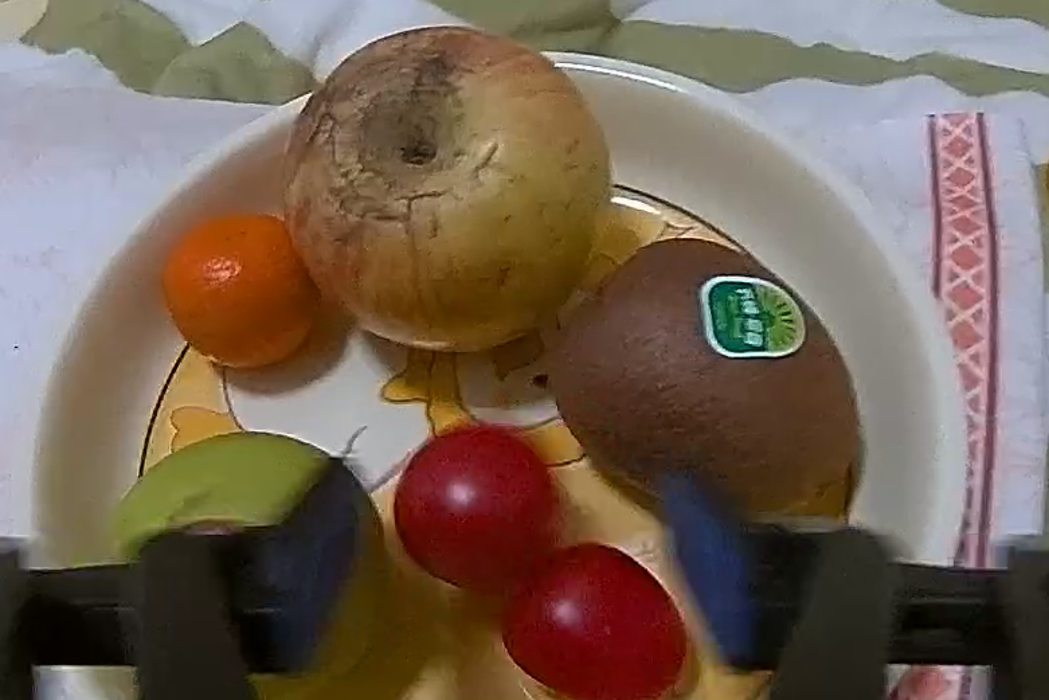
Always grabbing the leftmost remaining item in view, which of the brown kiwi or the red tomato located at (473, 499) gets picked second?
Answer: the brown kiwi
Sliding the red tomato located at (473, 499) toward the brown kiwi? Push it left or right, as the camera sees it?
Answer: right
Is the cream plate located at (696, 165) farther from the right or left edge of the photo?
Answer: left
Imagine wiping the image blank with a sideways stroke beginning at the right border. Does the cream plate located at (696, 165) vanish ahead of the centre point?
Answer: yes
